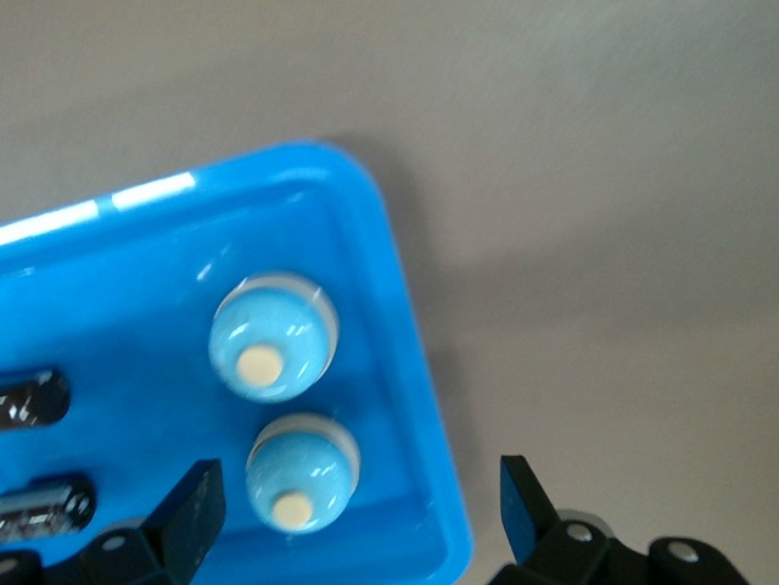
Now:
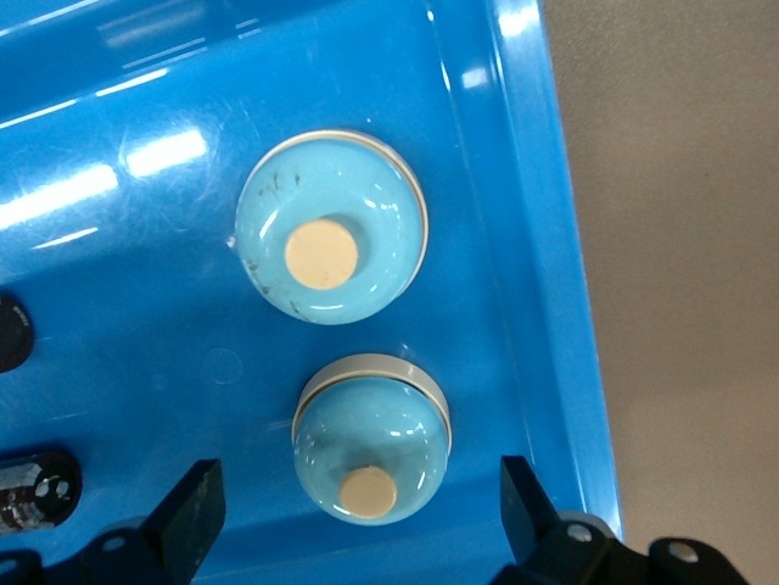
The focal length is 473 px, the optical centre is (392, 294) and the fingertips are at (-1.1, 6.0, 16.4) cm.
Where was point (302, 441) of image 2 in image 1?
[253, 474]
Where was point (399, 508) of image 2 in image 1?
[313, 521]
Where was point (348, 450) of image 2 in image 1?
[282, 481]
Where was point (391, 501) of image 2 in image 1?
[308, 516]
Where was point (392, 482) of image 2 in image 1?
[310, 502]
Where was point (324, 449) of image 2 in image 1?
[267, 479]
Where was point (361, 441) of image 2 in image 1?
[291, 475]
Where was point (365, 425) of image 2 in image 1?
[294, 464]
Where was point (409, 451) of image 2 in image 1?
[323, 482]
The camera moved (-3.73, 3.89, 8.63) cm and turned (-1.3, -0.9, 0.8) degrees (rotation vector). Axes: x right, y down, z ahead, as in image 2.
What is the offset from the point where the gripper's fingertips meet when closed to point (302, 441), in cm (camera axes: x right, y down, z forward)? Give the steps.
In image 1: (253, 474)
Lens distortion: small
Corrected for the turn = (253, 474) rotated by (1.3, 0.9, -0.8) degrees = (265, 463)
Shift in x = 265 - 302 = -37 px
Pixels from centre = 265 - 392 = -127 px
Depth = (focal length · move right - pixels from centre · move ahead) / shift = (473 · (-3.73) - (-127) · 8.63) / (-37) = (-1764.29 - (-1096.01)) / (-37) = -668.28 / (-37) = 18.1 cm
Right of the camera = (x - centre x) · depth / focal length = (302 - 392) · 18.1 / 473 = -3.4 cm
Down from the camera = (y - centre y) · depth / focal length = (441 - 294) · 18.1 / 473 = 5.6 cm
Offset = (right, down, depth) - fingertips = (-3.4, 5.6, 18.1) - (-1.1, 6.0, 16.4) = (-2.3, -0.4, 1.7) cm
Would the fingertips close on that exact spot? maybe
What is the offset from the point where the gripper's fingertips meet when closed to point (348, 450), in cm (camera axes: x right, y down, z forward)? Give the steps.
In image 1: (282, 481)
Lens distortion: small
Corrected for the turn = (282, 481) rotated by (1.3, 0.9, -0.8) degrees = (293, 470)
Shift in x = 293 - 348 = -55 px
Pixels from centre = 293 - 392 = -99 px
Depth = (focal length · move right - pixels from centre · move ahead) / shift = (473 · (-3.73) - (-99) · 8.63) / (-55) = (-1764.29 - (-854.37)) / (-55) = -909.92 / (-55) = 16.5 cm
Right of the camera = (x - centre x) · depth / focal length = (348 - 392) · 16.5 / 473 = -1.5 cm
Down from the camera = (y - centre y) · depth / focal length = (450 - 294) · 16.5 / 473 = 5.4 cm
Offset = (right, down, depth) - fingertips = (-1.5, 5.4, 16.5) - (-1.1, 6.0, 16.4) = (-0.4, -0.6, 0.1) cm
Would the fingertips close on that exact spot? yes
